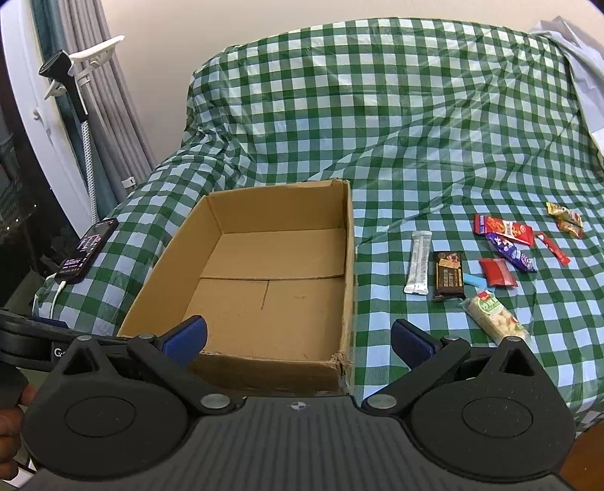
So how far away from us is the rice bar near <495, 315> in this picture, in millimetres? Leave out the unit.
320
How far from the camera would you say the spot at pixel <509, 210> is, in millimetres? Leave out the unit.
507
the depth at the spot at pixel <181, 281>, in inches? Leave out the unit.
17.3
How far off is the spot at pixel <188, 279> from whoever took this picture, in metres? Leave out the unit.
0.460
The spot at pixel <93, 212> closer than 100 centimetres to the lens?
yes
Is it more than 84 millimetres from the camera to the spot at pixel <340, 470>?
no
